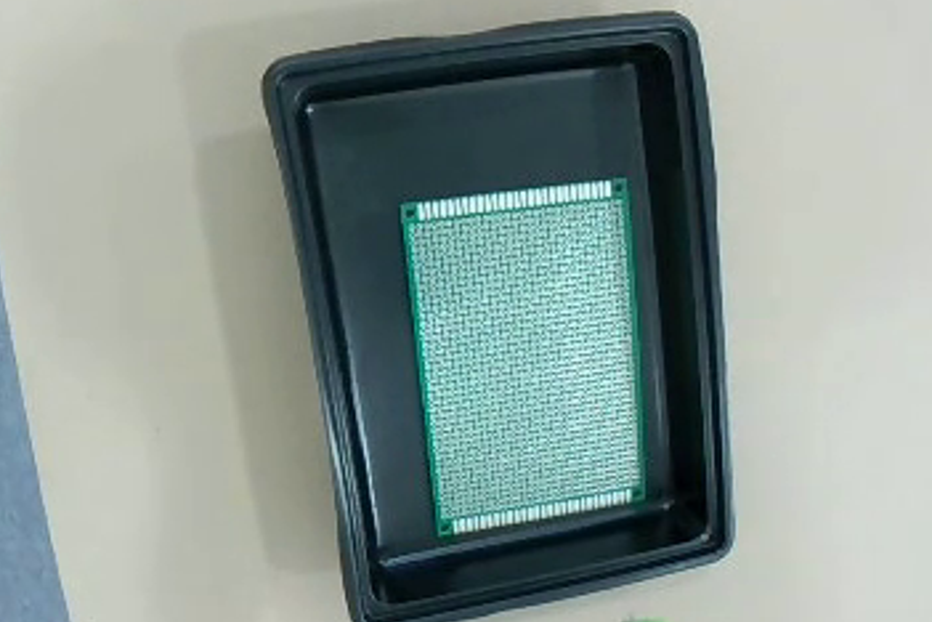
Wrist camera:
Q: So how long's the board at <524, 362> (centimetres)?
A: 11.7 cm.
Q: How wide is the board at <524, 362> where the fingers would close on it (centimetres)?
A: 7.7 cm.
